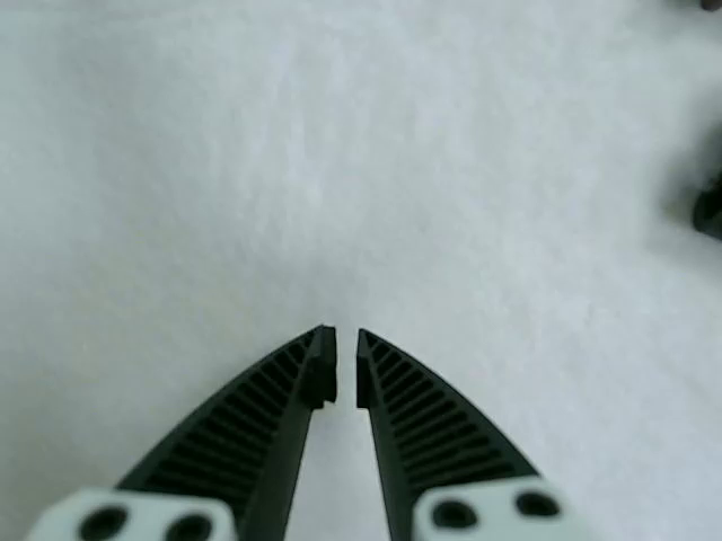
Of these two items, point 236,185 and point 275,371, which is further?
point 236,185

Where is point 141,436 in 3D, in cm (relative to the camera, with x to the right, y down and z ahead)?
(-6.2, 4.7, 14.5)

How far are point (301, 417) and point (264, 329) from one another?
3.8 cm

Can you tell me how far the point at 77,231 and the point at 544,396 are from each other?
0.14 m

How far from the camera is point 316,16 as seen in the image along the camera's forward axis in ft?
0.46

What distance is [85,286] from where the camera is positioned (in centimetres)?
14.8

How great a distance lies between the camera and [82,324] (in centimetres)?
14.8

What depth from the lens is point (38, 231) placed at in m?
0.15

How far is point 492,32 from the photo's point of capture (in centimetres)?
13.2

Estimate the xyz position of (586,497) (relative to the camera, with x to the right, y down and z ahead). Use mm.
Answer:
(57, 58, 129)

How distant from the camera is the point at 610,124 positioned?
0.423ft

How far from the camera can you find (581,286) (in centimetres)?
13.0

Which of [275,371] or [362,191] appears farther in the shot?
[362,191]

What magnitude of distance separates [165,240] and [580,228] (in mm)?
112

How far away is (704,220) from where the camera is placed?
4.64 inches

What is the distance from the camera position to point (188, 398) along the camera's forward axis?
144 millimetres

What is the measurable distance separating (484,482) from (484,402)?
0.188 ft

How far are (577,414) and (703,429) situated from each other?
30 mm

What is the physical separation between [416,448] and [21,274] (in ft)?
0.43

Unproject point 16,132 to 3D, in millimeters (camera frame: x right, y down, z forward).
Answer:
(-103, -41, 152)

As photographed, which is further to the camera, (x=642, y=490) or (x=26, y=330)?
(x=26, y=330)
